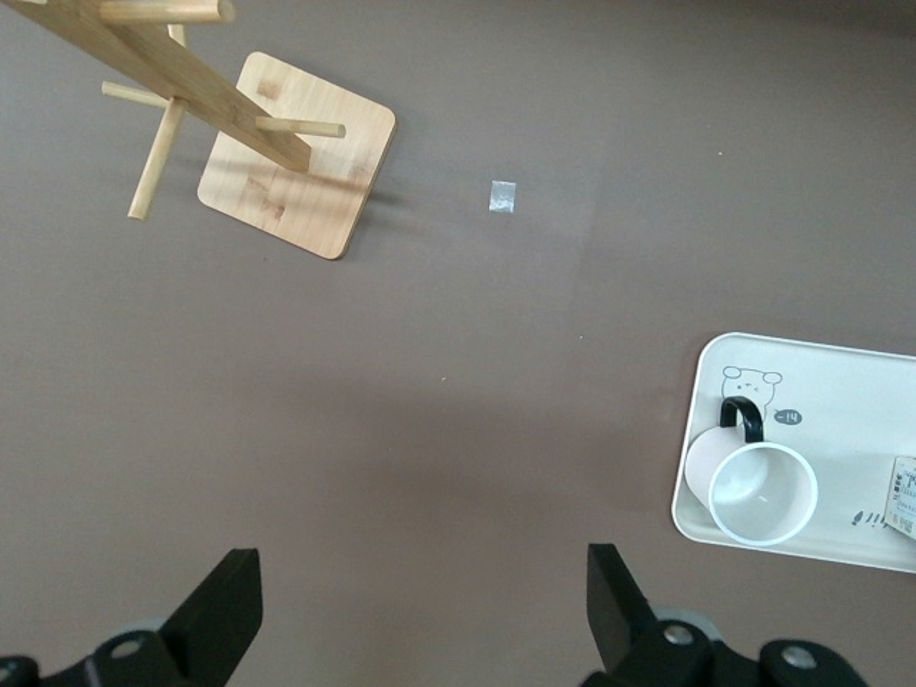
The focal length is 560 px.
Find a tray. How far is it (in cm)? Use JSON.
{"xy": [837, 404], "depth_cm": 55.5}
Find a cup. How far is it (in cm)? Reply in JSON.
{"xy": [754, 485], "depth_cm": 56.6}
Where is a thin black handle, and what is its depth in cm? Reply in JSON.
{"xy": [733, 404], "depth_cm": 52.1}
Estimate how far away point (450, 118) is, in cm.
54.5
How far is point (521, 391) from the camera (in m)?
0.569
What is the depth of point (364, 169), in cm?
54.7
